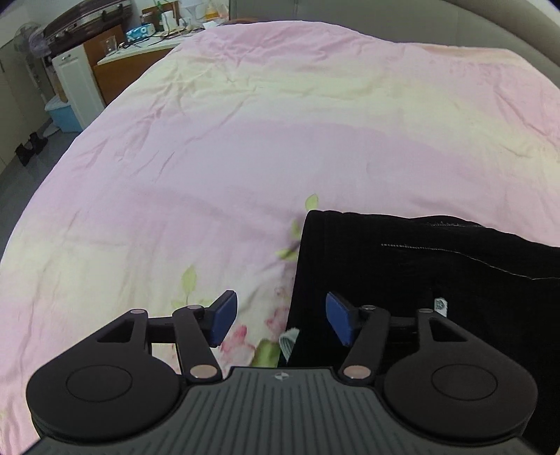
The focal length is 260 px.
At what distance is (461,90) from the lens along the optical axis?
1.741 ft

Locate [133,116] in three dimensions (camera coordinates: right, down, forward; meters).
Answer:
(-0.294, -0.235, 0.419)

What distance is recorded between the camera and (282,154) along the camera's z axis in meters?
0.374

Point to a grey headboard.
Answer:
(455,25)

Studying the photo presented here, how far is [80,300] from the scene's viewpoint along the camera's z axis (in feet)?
0.763

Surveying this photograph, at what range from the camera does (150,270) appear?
0.868 feet

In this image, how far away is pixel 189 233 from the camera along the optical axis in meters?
0.294

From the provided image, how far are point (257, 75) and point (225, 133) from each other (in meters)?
0.235

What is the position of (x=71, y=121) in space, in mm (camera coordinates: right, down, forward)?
(-1464, -783, 1244)

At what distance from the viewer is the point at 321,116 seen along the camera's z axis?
43.0 centimetres

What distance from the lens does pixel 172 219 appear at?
0.991 ft

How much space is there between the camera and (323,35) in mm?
599

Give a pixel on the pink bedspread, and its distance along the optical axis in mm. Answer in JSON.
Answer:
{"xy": [244, 157], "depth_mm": 368}

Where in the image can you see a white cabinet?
(77, 87)

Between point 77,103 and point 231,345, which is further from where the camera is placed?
point 77,103

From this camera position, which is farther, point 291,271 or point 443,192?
point 443,192

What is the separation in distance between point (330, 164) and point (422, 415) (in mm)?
355

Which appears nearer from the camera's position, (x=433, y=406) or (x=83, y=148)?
(x=433, y=406)

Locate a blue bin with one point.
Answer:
[64,117]

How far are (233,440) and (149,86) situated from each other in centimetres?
64.7

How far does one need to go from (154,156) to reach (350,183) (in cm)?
30.3
